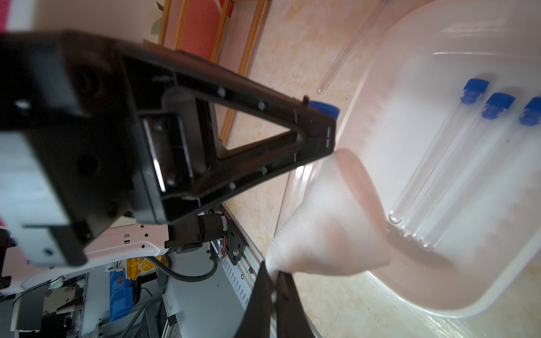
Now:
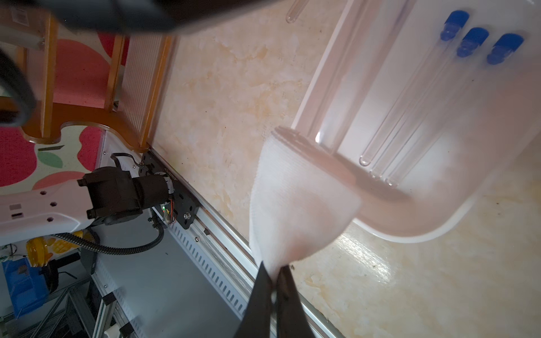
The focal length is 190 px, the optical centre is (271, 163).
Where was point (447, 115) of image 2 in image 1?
[483, 176]
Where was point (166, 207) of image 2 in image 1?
[221, 243]
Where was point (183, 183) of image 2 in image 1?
[235, 223]
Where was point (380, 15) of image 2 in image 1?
[398, 83]
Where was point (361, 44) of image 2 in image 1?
[382, 108]
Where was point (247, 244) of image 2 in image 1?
hidden
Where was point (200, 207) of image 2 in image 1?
[247, 246]
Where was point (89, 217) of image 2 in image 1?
[165, 247]
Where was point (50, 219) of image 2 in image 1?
[143, 246]
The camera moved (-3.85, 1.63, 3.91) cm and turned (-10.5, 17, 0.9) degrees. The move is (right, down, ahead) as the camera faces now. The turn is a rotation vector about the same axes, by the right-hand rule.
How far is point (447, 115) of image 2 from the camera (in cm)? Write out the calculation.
Match in image 1: (483, 176)
Lens distortion: small
With the camera's turn undone = (483, 176) rotated by (10.5, -17, -0.9) degrees = (386, 140)
Parallax in x = 386 − 447 = -61 px
Pixels from centre = 386 − 271 = 115 px
Depth = (focal length × move right − pixels from centre × move ahead) ÷ parallax = (190 × (-3.85) − 115 × 3.91) ÷ (-61) = (-731.5 − 449.65) ÷ (-61) = -1181.15 ÷ (-61) = 19.4 cm
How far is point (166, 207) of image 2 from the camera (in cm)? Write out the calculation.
Match in image 1: (221, 243)
Lens distortion: small, but non-square pixels can throw off triangulation
Depth ≈ 41.7 cm
